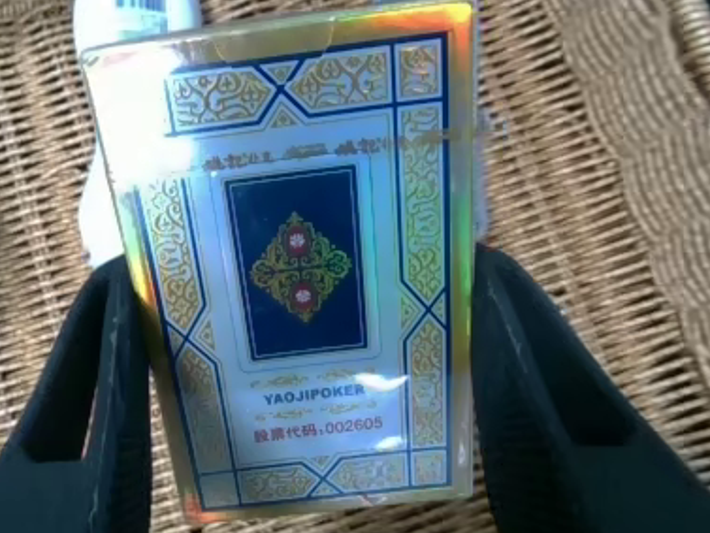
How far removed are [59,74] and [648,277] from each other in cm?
25.7

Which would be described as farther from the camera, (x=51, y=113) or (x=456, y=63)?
(x=51, y=113)

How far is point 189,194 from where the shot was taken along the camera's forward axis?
104mm

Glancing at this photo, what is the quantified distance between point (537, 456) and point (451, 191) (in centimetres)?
4.6

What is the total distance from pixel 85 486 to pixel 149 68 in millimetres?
65

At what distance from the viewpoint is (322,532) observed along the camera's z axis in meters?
0.229

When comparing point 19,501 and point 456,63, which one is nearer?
point 19,501

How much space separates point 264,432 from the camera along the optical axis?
0.399 feet

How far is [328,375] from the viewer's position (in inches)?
4.71

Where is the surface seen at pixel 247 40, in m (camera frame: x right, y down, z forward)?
(-0.017, -0.036, 0.097)

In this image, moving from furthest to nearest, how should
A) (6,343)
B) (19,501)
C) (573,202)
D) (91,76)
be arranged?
1. (573,202)
2. (6,343)
3. (91,76)
4. (19,501)

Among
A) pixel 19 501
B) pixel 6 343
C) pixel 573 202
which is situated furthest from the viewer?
pixel 573 202

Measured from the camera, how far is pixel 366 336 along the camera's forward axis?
118mm

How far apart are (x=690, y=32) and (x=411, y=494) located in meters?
0.182

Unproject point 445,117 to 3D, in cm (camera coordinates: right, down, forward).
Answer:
(1.5, -2.5, 10.7)

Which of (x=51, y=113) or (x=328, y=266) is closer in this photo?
(x=328, y=266)

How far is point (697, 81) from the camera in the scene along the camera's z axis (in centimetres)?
22.5

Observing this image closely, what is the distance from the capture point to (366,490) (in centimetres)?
13.0

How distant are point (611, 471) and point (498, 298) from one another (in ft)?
0.117

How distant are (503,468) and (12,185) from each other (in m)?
0.221

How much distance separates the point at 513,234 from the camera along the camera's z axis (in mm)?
262

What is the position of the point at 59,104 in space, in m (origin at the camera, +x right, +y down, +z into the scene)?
(-0.125, -0.069, 0.242)

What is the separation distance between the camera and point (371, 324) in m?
0.118
